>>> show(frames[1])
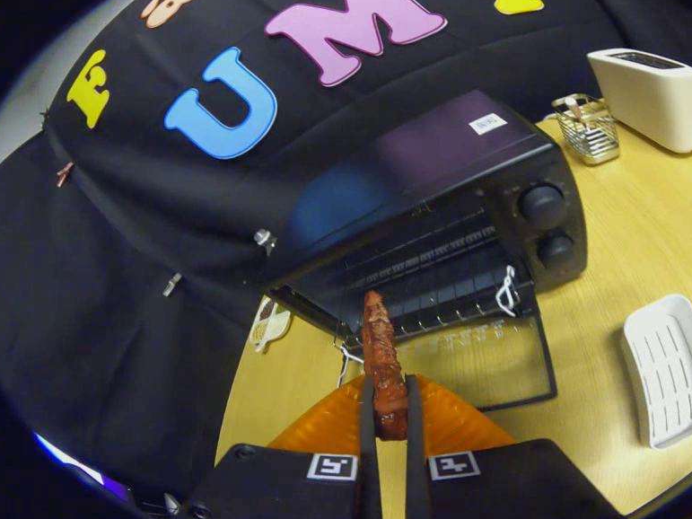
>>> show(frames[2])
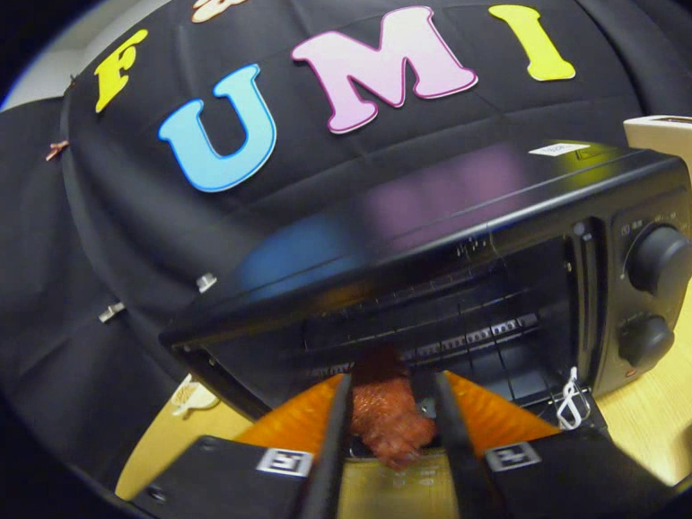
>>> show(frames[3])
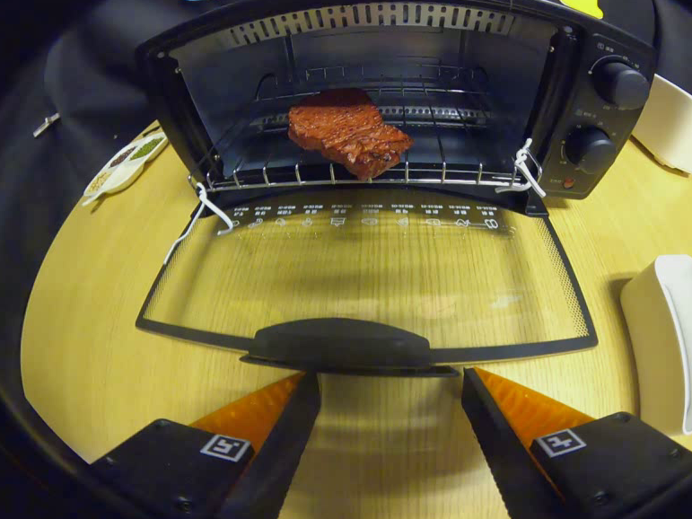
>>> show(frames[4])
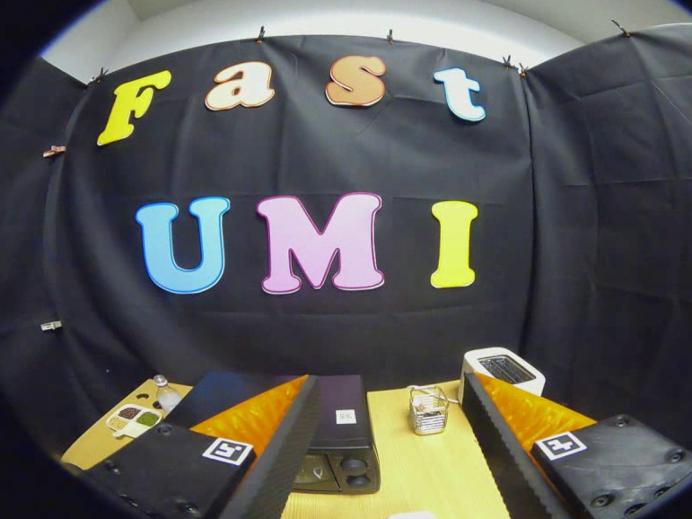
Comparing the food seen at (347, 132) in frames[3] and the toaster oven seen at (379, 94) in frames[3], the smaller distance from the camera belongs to the food.
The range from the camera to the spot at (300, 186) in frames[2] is 64.6 centimetres.
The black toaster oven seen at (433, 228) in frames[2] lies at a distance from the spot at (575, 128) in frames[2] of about 71.4 centimetres.
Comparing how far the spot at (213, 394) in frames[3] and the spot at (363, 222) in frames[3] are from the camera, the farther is the spot at (363, 222) in frames[3].
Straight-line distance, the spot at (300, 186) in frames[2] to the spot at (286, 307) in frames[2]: 56.5 centimetres.
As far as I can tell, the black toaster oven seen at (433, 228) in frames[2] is 11.6 centimetres from the camera.
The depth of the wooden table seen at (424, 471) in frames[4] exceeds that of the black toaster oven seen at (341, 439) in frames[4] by 6.5 centimetres.
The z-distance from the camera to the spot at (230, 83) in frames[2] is 56.2 centimetres.
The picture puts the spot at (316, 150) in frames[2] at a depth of 61.0 centimetres.
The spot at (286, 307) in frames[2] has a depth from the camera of 12.9 centimetres.
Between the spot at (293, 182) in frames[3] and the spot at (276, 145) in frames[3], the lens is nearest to the spot at (293, 182) in frames[3].
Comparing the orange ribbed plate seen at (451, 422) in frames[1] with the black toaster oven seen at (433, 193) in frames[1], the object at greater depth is the black toaster oven.
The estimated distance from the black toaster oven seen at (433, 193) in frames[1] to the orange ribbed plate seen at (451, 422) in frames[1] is 17.8 centimetres.
